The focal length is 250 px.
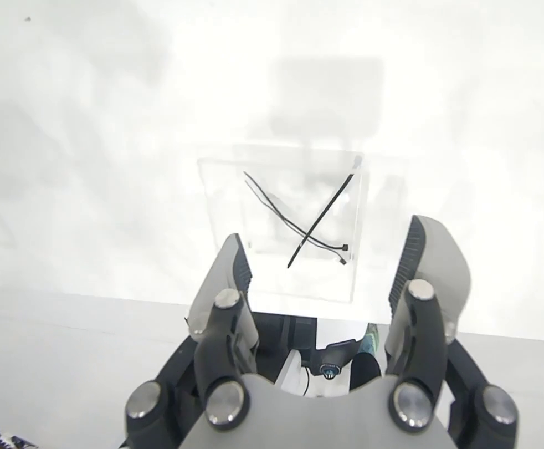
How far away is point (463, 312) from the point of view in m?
0.179

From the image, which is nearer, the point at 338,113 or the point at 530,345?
the point at 338,113

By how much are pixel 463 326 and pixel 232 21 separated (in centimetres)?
27.7

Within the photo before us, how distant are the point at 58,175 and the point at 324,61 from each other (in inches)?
8.86

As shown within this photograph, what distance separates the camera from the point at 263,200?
0.626 feet

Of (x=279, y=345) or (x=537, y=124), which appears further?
(x=279, y=345)

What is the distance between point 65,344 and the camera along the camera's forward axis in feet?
6.254

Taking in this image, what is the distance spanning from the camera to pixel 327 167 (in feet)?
0.536

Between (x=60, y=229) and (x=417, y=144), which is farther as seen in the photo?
(x=60, y=229)

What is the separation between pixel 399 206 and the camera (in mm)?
158

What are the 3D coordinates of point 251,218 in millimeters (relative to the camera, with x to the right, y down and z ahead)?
(-13, -4, 202)

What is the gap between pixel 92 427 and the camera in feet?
8.278

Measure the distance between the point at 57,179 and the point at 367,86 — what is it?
0.250 m

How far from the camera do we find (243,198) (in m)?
0.195

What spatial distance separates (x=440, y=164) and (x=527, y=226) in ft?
0.253

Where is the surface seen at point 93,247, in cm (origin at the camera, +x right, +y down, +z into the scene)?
(-16.0, 2.2, 27.0)

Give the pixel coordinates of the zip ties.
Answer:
(308, 234)

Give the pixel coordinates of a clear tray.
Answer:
(218, 204)

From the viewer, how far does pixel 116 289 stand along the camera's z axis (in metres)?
0.291
